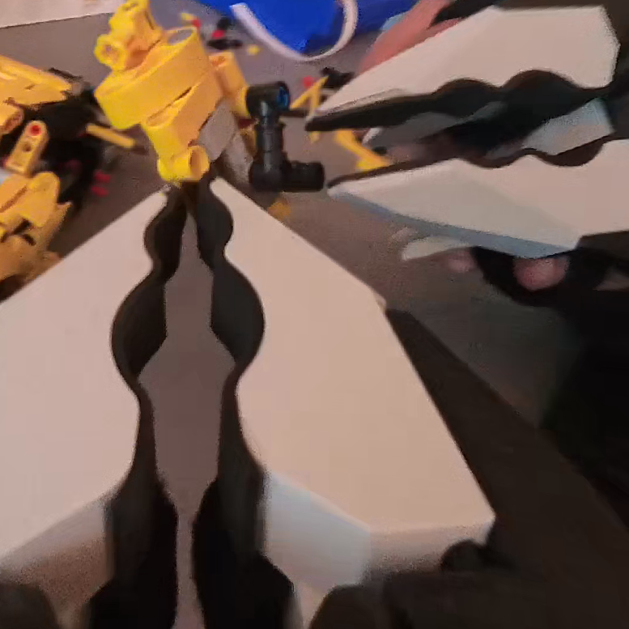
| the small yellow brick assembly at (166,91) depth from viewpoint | 0.123 m. |
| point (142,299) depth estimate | 0.097 m. |
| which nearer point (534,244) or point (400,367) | Point (400,367). |
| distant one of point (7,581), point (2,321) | Point (2,321). |
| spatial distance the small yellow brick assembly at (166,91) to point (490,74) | 0.088 m. |
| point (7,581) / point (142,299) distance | 0.045 m. |
